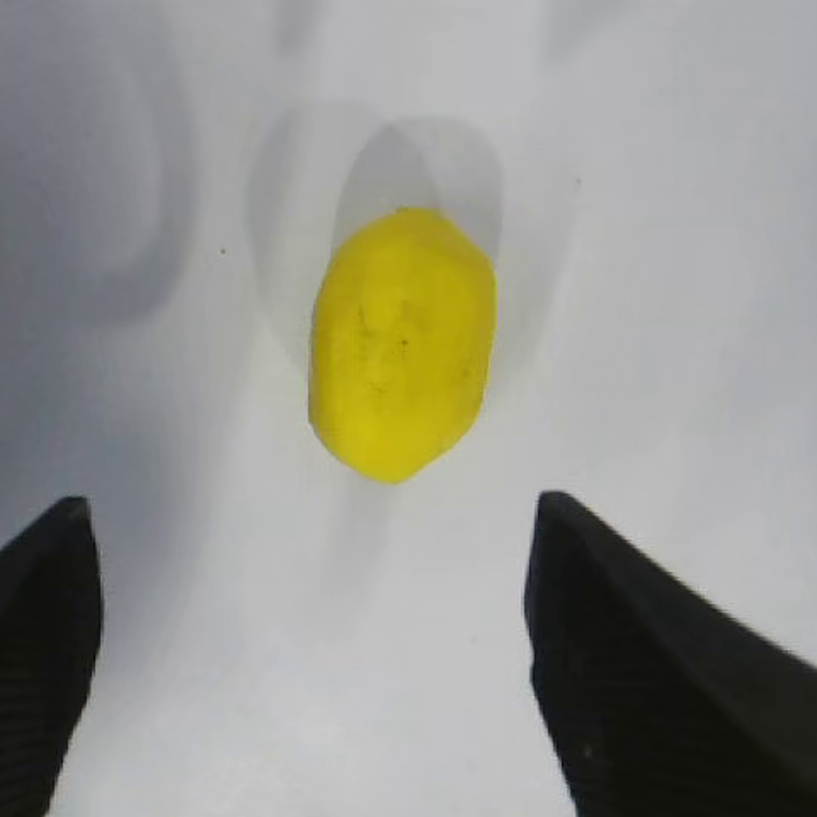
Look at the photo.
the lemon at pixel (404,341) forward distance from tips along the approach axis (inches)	3
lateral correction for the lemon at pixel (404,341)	right
